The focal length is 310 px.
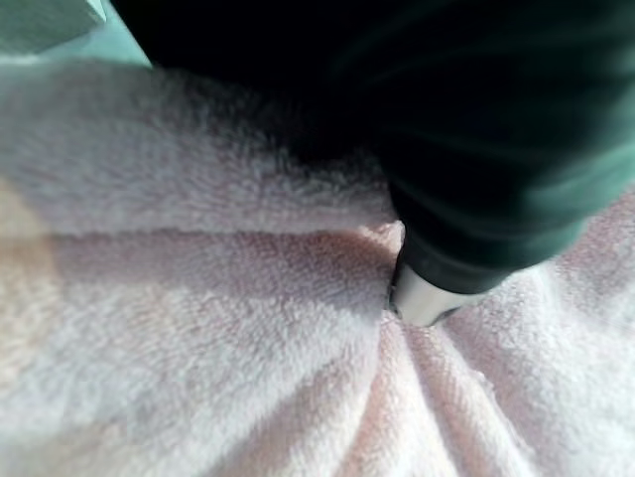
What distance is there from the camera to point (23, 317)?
90 millimetres

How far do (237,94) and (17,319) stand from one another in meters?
0.090

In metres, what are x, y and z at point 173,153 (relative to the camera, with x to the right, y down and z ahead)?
(-0.043, -0.029, 0.088)

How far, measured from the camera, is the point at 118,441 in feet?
0.309

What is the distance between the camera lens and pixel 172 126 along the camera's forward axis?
0.086m

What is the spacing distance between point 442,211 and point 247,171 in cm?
5.4

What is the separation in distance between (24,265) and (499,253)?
13.0 cm

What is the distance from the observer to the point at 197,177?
0.294 feet

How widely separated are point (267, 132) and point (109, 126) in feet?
0.142

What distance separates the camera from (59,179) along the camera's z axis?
0.285 ft

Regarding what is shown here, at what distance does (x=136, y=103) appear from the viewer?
8.4 cm

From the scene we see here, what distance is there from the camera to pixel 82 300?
9.6cm

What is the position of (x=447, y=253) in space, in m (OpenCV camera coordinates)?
(0.030, -0.001, 0.077)

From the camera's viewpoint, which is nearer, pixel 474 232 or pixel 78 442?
pixel 474 232

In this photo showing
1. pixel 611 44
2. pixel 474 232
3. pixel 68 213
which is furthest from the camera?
pixel 68 213

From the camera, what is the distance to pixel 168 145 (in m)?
0.087

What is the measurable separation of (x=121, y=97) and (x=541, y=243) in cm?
10.9

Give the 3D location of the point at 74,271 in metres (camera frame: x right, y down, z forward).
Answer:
(-0.077, 0.005, 0.097)

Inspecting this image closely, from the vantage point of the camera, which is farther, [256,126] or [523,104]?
[256,126]

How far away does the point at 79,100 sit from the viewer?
8.4 cm

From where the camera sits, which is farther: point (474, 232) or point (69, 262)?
point (69, 262)

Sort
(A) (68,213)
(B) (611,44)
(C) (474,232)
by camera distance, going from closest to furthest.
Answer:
(B) (611,44) → (C) (474,232) → (A) (68,213)
